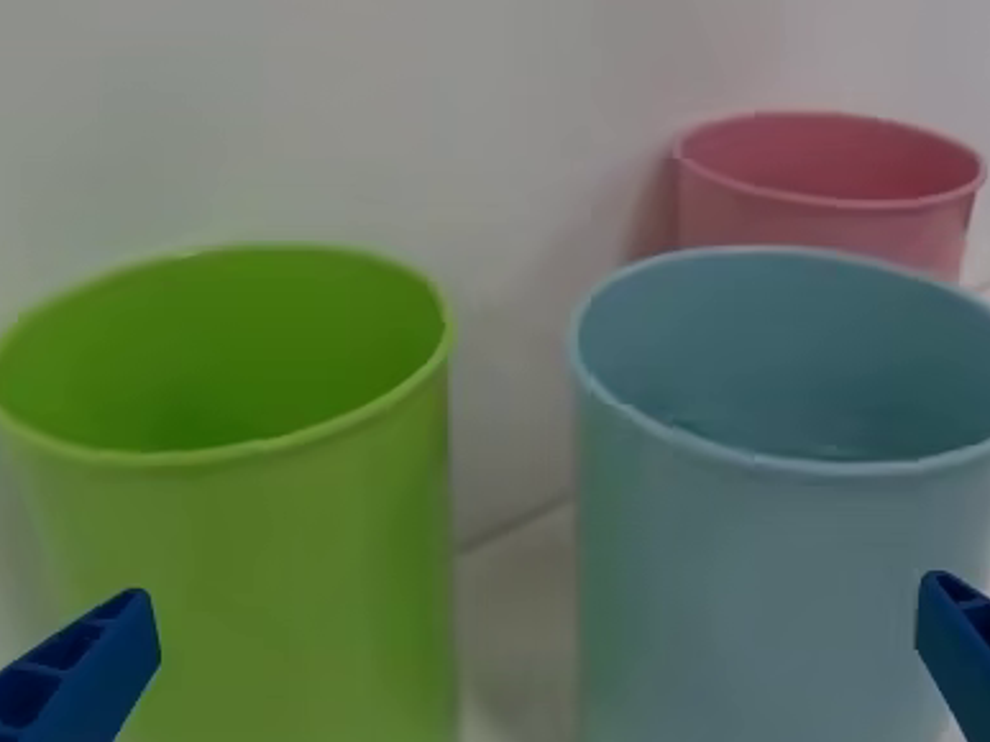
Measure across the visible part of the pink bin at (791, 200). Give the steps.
True span ≈ 15.1 cm
Edge pixels: (677, 169), (974, 206)
Span in the image = √((974 - 677)² + (206 - 169)²) = 299 px
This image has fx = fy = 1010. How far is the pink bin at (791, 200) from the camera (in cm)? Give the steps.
Distance = focal length × true span / span in the image = 1010 × 15.1 / 299 = 51.0 cm
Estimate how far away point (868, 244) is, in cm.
48.9
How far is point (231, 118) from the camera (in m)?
0.423
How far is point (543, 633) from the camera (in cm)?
53.6
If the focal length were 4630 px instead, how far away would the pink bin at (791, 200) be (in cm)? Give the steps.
Distance = focal length × true span / span in the image = 4630 × 15.1 / 299 = 233.8 cm
